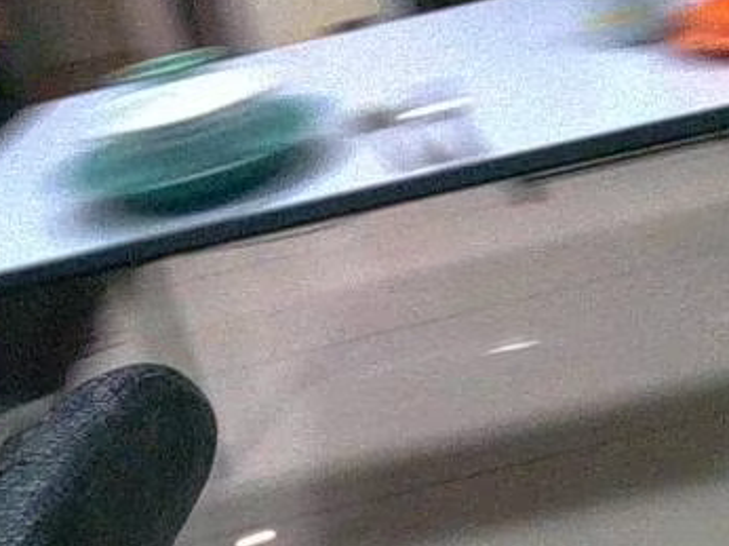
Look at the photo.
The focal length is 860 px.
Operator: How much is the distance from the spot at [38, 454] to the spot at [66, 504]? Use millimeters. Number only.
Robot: 11
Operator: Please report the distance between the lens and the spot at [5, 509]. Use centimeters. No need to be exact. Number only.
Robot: 7
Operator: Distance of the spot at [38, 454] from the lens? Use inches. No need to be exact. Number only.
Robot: 3
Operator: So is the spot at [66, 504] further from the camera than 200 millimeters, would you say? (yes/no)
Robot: No
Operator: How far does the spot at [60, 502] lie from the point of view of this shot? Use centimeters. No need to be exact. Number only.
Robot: 7
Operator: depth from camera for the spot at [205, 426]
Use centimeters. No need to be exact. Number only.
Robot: 10
